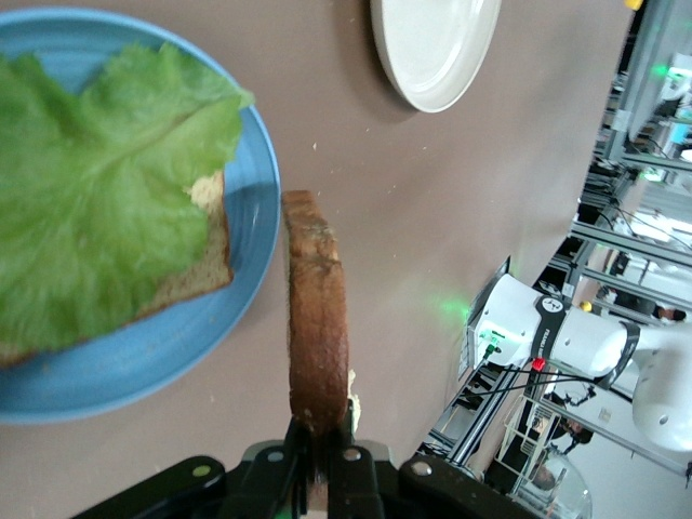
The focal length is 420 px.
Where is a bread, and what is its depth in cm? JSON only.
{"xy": [318, 330], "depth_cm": 13.0}
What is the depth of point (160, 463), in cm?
31.4
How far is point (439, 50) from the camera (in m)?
0.405
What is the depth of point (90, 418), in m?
0.256
